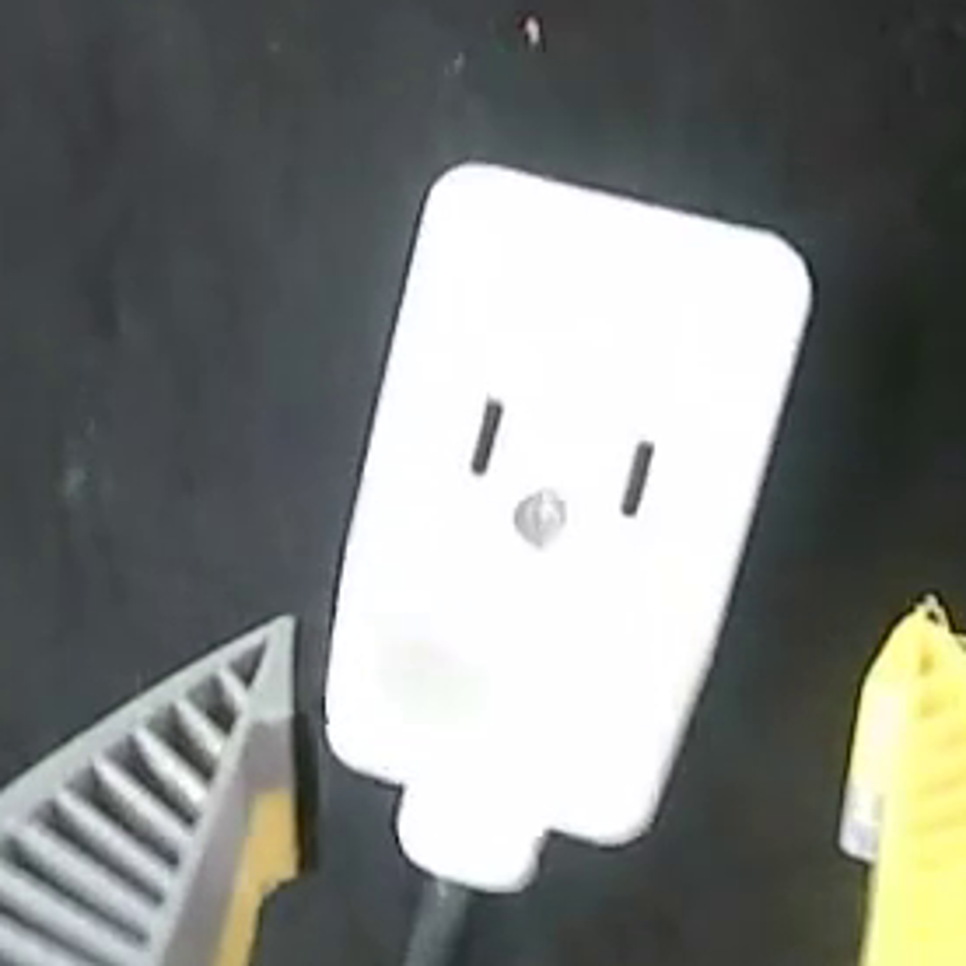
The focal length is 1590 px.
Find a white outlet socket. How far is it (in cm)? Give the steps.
Pixel: (568, 502)
Edges: (461, 882), (629, 202)
Size in the image = √((629 - 461)² + (882 - 202)²) = 700 px
Real size ≈ 5.9 cm
Distance from the camera = focal length · real size / size in the image = 1590 · 5.9 / 700 = 13.4 cm
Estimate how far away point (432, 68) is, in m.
0.146
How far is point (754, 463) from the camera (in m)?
0.123
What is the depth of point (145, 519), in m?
0.153
